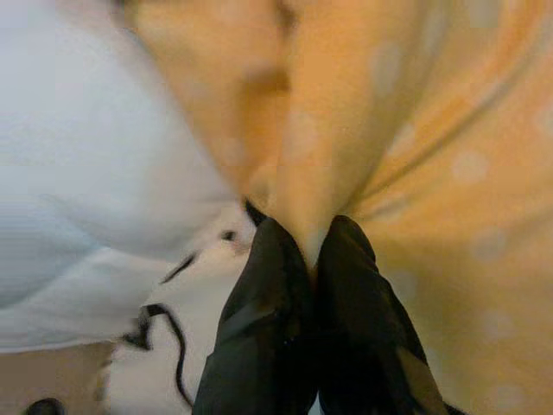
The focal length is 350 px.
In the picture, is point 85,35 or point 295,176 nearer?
point 295,176

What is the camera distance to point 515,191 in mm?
95

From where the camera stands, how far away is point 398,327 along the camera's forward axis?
0.06m

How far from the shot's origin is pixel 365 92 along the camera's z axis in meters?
0.07

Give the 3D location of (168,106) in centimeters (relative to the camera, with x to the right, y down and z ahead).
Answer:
(-4.6, -4.1, 14.7)

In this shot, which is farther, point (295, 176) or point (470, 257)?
point (470, 257)

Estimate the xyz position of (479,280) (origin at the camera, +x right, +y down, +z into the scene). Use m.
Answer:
(0.057, 0.021, 0.098)

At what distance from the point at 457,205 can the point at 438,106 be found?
0.090 feet

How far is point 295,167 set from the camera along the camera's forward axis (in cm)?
7.5

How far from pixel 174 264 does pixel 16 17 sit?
12.5 cm

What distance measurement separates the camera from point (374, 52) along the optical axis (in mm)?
72

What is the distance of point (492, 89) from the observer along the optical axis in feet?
0.30

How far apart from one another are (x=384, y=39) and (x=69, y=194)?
13.8cm

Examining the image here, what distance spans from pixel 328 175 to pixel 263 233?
0.060ft

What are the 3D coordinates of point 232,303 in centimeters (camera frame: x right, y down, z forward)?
(-0.8, 1.8, 6.6)

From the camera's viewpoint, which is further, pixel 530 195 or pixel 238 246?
pixel 238 246

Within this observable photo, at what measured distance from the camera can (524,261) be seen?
0.311 feet

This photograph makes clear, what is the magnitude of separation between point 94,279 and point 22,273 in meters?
0.03

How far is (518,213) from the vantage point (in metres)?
0.10

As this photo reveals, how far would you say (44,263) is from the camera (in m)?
0.16

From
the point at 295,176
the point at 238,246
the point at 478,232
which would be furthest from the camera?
the point at 238,246

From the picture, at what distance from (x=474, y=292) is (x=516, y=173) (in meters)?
0.04

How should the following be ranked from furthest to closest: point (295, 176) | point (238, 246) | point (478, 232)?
point (238, 246) → point (478, 232) → point (295, 176)
